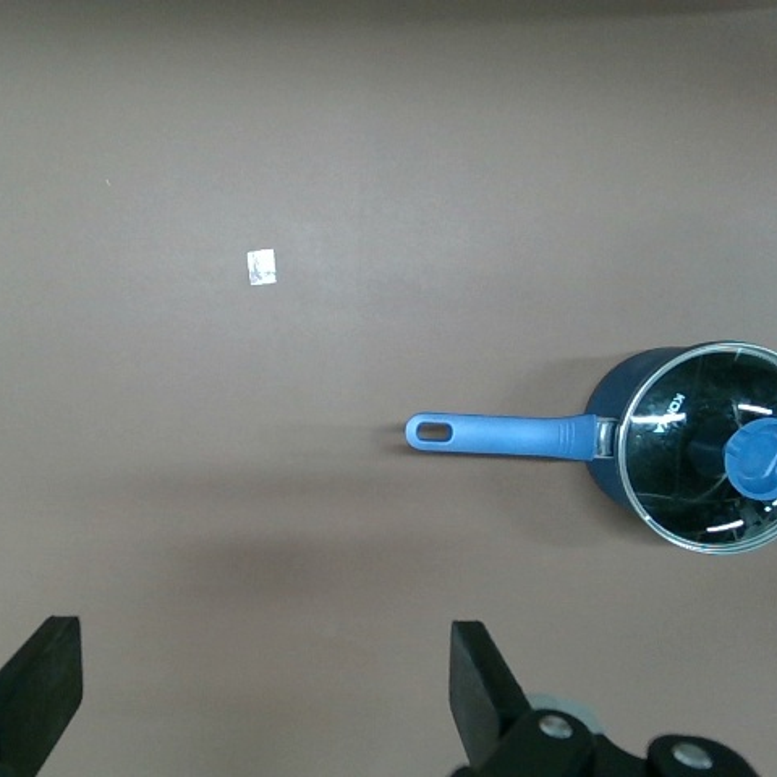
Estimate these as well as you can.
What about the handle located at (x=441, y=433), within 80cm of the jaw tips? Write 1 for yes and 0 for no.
1
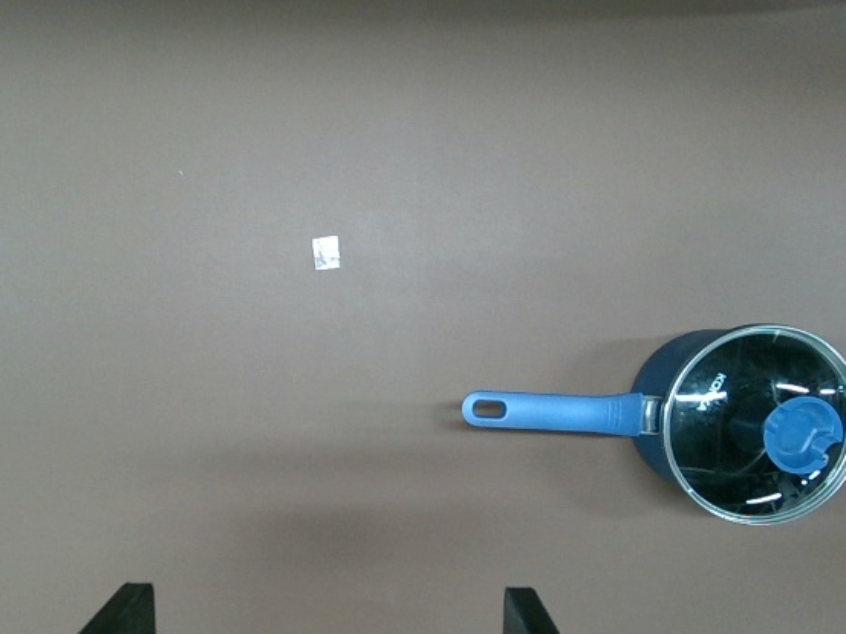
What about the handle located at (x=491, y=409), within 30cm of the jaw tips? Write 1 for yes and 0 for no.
0
